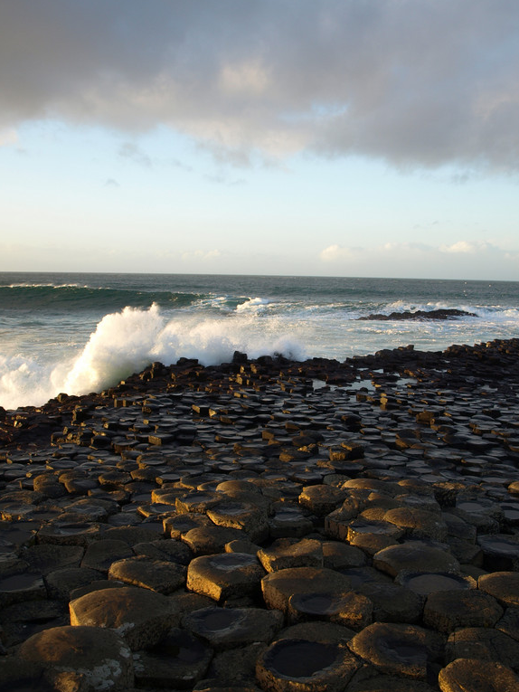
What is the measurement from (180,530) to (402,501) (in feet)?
6.38

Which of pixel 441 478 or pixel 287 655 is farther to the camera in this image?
pixel 441 478

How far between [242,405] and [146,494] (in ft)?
14.9

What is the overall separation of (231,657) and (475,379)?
11.5 m

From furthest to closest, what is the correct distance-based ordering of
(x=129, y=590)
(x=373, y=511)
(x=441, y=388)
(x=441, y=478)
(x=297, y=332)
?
(x=297, y=332) → (x=441, y=388) → (x=441, y=478) → (x=373, y=511) → (x=129, y=590)

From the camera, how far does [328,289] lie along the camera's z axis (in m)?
66.7

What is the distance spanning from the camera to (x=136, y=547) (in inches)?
152

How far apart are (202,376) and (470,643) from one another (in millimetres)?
10393

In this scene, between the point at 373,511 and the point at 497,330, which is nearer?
the point at 373,511

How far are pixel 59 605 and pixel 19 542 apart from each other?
106 centimetres

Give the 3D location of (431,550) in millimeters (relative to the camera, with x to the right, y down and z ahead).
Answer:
(1205, 1430, 3728)

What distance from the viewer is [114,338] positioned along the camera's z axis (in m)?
14.9

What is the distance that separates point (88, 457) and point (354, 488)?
3564 millimetres

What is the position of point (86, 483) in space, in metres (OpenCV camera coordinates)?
(-1.77, 1.42, 5.62)

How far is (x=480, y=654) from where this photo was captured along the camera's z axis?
263cm

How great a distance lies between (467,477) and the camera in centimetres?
596

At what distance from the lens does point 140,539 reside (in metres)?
4.11

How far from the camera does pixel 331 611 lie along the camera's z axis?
2971mm

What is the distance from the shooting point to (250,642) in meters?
2.79

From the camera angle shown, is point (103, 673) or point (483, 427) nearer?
point (103, 673)

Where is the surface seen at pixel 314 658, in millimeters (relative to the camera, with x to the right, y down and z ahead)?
(270, 1535, 2628)

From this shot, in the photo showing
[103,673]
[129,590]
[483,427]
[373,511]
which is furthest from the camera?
[483,427]

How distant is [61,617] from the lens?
3109 millimetres
